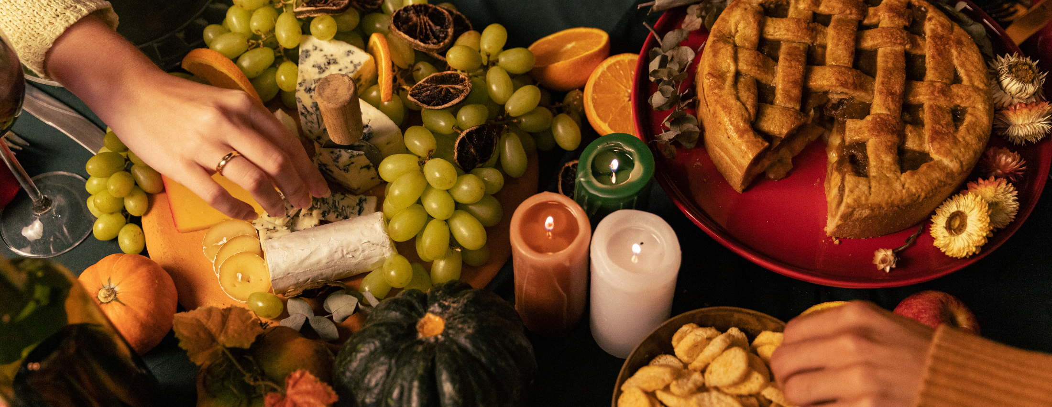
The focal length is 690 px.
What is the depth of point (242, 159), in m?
0.492
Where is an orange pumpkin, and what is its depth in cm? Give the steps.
Position in the image: (134, 297)
Opposite edges: (102, 259), (164, 335)
Size in the image = √((164 - 102)² + (335 - 259)²) = 98 px
Physical size ≈ 7.3 cm
Depth = focal length · physical size / size in the image = 690 · 7.3 / 98 = 51.4 cm
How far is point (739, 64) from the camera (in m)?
0.587
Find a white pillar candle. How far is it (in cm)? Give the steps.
Position in the image: (631, 279)
Opposite edges: (619, 357), (642, 212)
Size in the image = √((642 - 619)² + (357 - 212)²) = 147 px
Physical size ≈ 9.4 cm
Depth = focal length · physical size / size in the image = 690 · 9.4 / 147 = 44.1 cm
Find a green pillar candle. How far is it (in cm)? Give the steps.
Position in the image: (613, 176)
Opposite edges: (586, 214), (641, 140)
Size in the image = √((641 - 586)² + (214 - 140)²) = 92 px
Physical size ≈ 6.4 cm
Depth = focal length · physical size / size in the image = 690 · 6.4 / 92 = 48.0 cm
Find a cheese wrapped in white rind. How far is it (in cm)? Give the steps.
Position in the image: (327, 251)
Opposite edges: (268, 266), (387, 236)
Size in the image = √((387 - 268)² + (266 - 236)²) = 123 px
Physical size ≈ 9.4 cm
Depth = focal length · physical size / size in the image = 690 · 9.4 / 123 = 52.7 cm
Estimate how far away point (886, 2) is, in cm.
61.1
